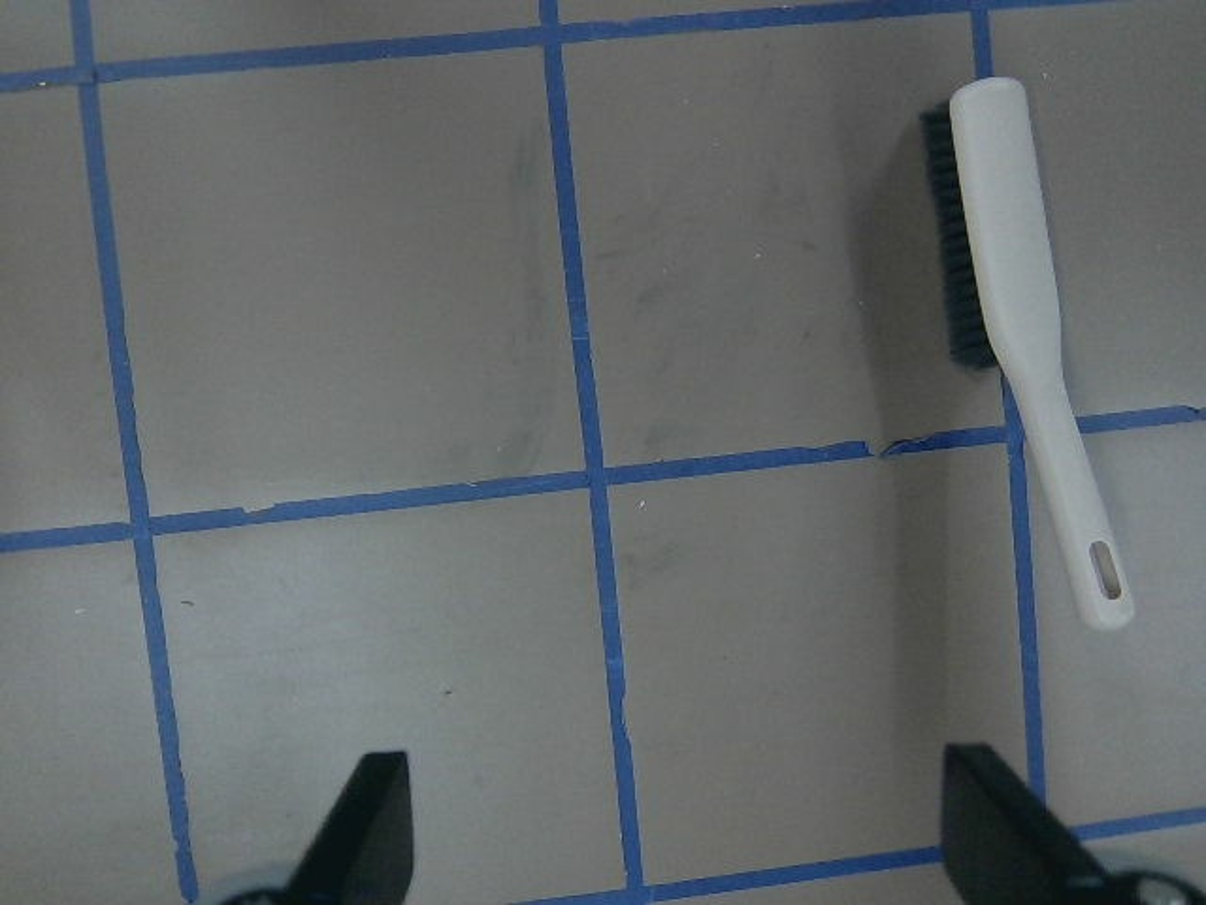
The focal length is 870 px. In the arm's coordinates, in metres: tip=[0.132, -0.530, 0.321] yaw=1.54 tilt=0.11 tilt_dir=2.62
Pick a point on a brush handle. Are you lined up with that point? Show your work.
Brush handle: pixel (990, 114)
Spot straight below the gripper: (600, 562)
Error right in the image ≈ 0.193 m
Error up in the image ≈ 0.224 m
Image right, in the arm's axes = (cos(yaw), sin(yaw)) = (cos(1.54), sin(1.54)) = (0.031, 1.000)
Image up, in the arm's axes = (-sin(yaw), cos(yaw)) = (-1.000, 0.031)
Move = error right * image right + error up * image up = 0.193 * (0.031, 1.000) + 0.224 * (-1.000, 0.031) = (-0.218, 0.200) m
Target = tip + move = (0.132, -0.530) + (-0.218, 0.200) = (-0.086, -0.330) m
Length of the move = sqrt((-0.218)^2 + 0.200^2) = 0.296 m
Lined up (within 0.02 m)? 0.296 >= 0.02, so no
